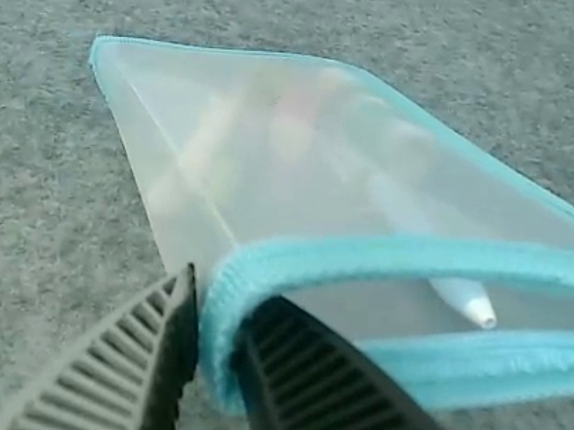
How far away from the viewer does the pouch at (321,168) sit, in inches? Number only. 9.7
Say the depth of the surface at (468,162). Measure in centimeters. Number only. 27.2
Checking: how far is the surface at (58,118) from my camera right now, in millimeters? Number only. 263
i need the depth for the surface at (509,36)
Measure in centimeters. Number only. 36.8
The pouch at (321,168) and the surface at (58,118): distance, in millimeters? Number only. 111
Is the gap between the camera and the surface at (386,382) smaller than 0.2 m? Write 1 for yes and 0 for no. 1
